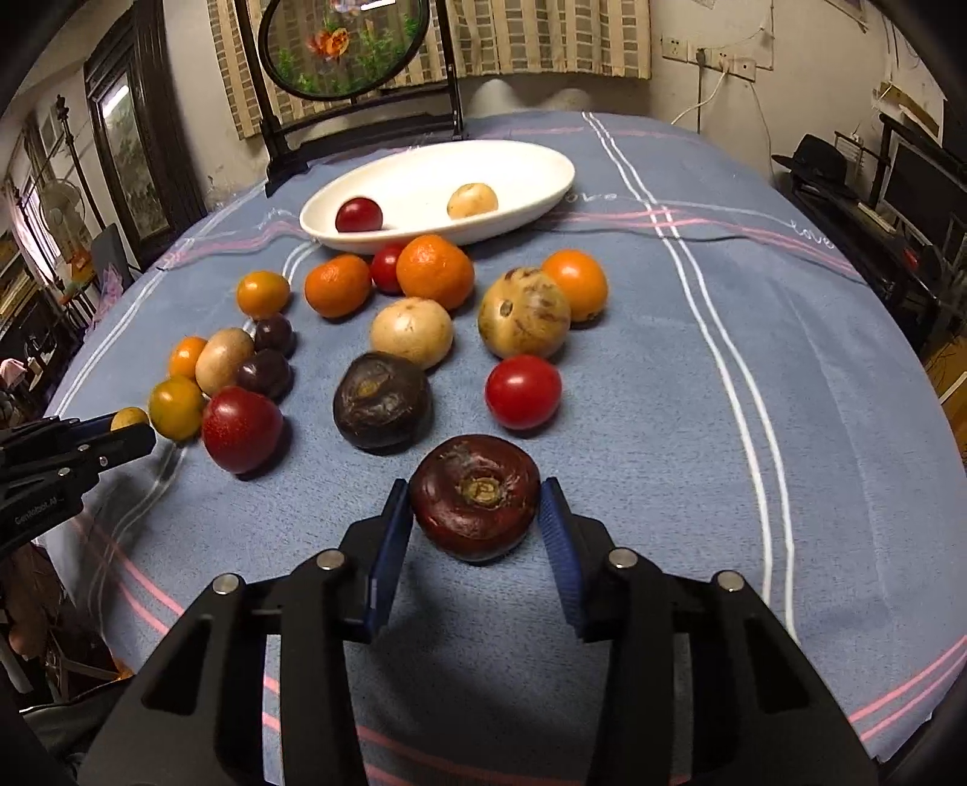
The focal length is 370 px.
which one closer to camera, the dark red fruit at pixel (361, 214) or the tomato at pixel (521, 391)? Return JSON. -> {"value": "tomato"}
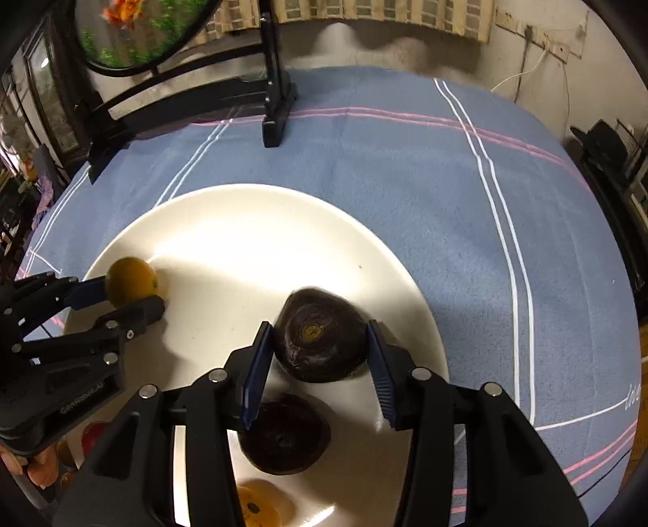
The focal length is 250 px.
which one closer to camera, the plate or the dark wrinkled fruit at pixel (320, 341)? Return JSON. -> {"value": "dark wrinkled fruit"}
